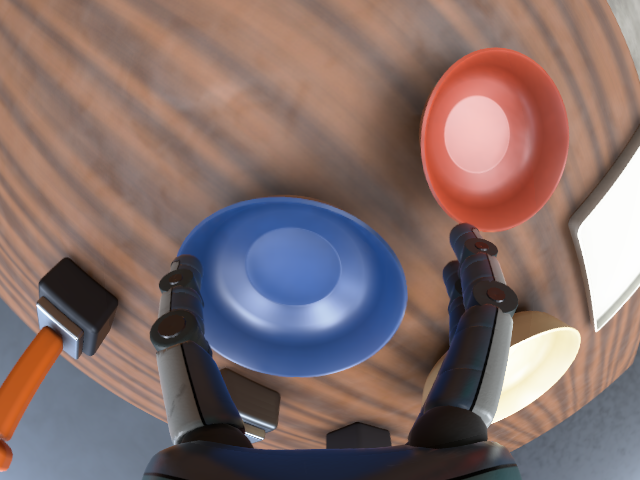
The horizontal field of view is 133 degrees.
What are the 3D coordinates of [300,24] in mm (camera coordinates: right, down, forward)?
(-12, -128, 129)

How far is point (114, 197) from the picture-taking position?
182mm

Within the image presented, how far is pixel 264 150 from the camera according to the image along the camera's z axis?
0.168 meters

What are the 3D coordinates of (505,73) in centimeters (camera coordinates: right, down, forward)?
(11.3, -10.2, 12.0)

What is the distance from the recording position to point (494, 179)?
16.4cm

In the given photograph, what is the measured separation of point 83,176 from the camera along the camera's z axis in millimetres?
171

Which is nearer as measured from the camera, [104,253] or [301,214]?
[301,214]

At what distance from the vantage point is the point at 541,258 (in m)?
0.209

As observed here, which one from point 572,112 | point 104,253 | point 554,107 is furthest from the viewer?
point 104,253

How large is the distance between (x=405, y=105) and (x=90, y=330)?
323mm

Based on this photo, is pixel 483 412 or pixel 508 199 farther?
pixel 508 199

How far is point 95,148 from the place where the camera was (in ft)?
0.527

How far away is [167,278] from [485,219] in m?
0.178

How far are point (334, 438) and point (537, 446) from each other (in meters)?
2.479

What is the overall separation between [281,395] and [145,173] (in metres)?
0.296

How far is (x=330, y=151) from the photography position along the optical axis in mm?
169

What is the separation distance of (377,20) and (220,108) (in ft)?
0.368

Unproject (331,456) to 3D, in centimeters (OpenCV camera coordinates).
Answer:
(0.2, 3.6, 3.6)

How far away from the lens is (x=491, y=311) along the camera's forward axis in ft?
0.198

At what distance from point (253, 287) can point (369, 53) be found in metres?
0.187

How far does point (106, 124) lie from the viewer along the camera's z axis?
6.00 inches

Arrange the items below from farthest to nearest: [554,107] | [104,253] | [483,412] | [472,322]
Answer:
[104,253], [554,107], [472,322], [483,412]
